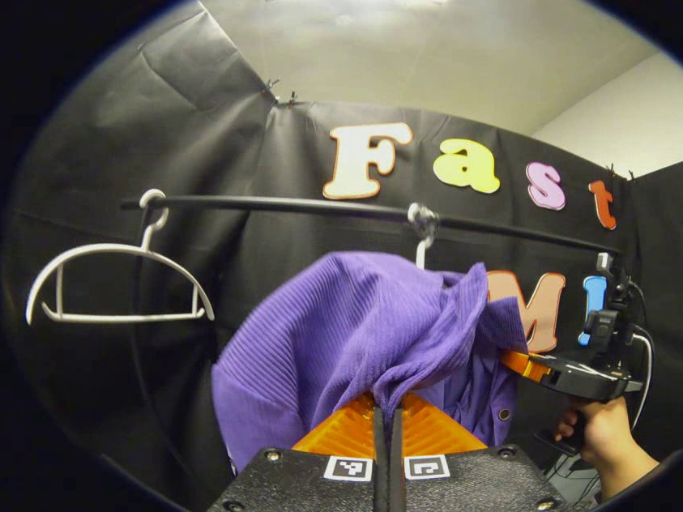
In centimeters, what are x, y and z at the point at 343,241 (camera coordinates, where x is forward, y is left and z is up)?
(69.2, -0.6, 4.6)

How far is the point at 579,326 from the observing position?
0.535 m

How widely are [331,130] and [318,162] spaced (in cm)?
16.7

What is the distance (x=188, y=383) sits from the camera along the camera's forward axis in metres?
0.496

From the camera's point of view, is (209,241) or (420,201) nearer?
(209,241)

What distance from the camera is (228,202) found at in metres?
0.280

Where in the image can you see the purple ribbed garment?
(347, 329)

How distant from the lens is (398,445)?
7.1cm

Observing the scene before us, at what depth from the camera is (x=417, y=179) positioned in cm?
72.0

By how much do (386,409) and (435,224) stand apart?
0.254 m

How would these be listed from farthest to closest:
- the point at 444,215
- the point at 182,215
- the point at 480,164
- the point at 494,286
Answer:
the point at 480,164, the point at 494,286, the point at 182,215, the point at 444,215

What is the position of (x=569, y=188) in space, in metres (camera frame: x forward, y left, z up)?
(0.683, -0.866, 0.327)

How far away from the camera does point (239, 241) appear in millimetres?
680

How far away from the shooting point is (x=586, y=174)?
0.696m

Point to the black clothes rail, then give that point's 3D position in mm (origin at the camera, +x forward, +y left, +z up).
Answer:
(322, 206), at (284, 22, 63)

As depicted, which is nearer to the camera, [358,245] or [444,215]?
[444,215]

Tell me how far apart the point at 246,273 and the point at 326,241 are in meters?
0.236

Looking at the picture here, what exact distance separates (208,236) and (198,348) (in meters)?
0.321

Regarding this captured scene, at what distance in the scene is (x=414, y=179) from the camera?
721mm
